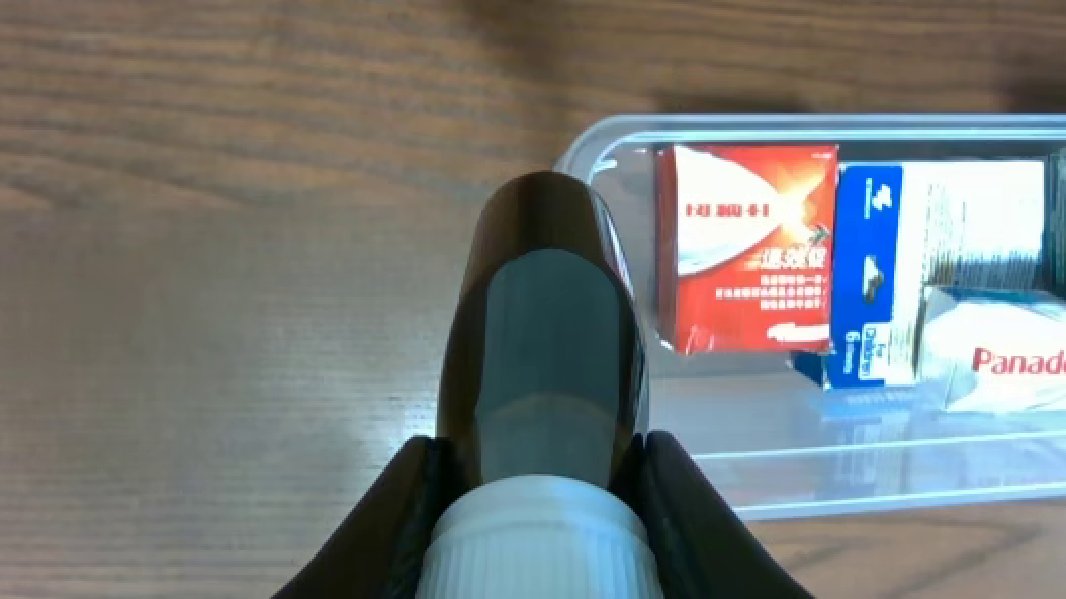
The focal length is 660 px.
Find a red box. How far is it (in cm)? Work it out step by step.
Position in the image: (745, 195)
Endpoints: (747, 146), (747, 351)
Apparent span = 351 − 146 = 205 px
Real span ≈ 8.2 cm
Distance = focal length × real span / apparent span = 660 × 8.2 / 205 = 26.4 cm
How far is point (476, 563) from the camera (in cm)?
6.7
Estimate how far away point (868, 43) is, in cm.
29.8
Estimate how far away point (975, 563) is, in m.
0.344
